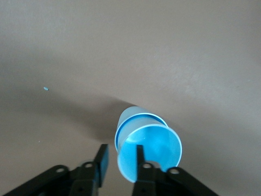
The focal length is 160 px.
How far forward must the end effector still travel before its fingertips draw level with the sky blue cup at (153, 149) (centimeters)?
6.4 centimeters or so.
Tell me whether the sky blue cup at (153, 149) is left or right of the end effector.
Should be right.
